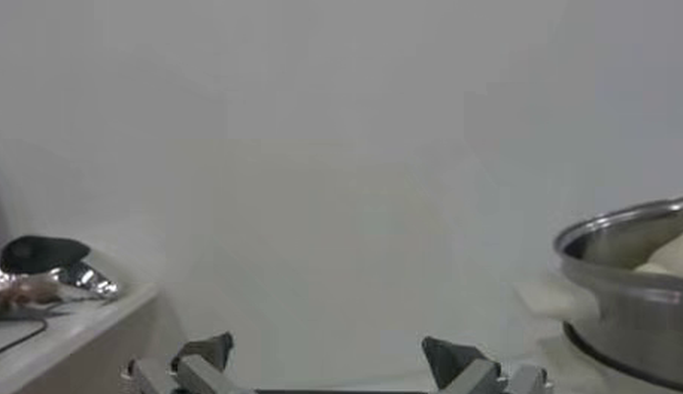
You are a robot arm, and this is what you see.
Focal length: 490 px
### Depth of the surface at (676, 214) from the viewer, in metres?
approx. 0.468 m

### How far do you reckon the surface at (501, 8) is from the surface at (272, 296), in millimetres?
approx. 482 mm

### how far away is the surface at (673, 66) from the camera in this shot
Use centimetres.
approx. 63.2 cm

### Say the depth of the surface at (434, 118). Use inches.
approx. 25.7 in

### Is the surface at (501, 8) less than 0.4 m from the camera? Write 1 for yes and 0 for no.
0

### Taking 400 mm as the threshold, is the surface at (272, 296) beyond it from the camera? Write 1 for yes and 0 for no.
1

